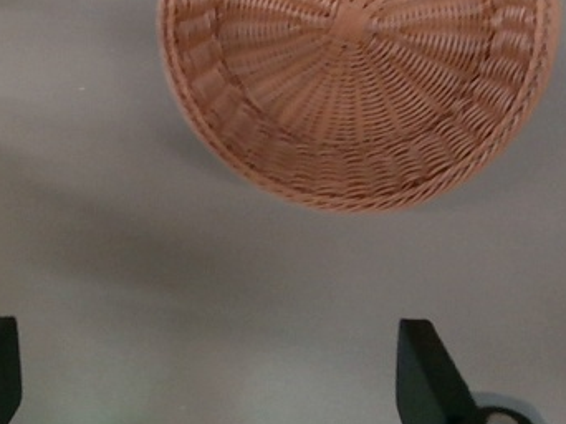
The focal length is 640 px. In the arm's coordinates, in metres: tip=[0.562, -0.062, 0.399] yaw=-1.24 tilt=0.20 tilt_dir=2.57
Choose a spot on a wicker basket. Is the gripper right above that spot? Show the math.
Wicker basket: pixel (358, 24)
Spot straight below the gripper: (315, 54)
Offset right in the image: about 0.034 m
Offset up in the image: about 0.026 m
Image right, in the arm's axes = (cos(yaw), sin(yaw)) = (cos(-1.24), sin(-1.24)) = (0.325, -0.946)
Image up, in the arm's axes = (-sin(yaw), cos(yaw)) = (0.946, 0.325)
Move = offset right * image right + offset up * image up = 0.034 * (0.325, -0.946) + 0.026 * (0.946, 0.325) = (0.036, -0.024) m
Goal = tip + move = (0.562, -0.062) + (0.036, -0.024) = (0.598, -0.086) m
Length of the move = sqrt(0.036^2 + (-0.024)^2) = 0.043 m
Lined up (within 0.02 m)? 0.043 >= 0.02, so no
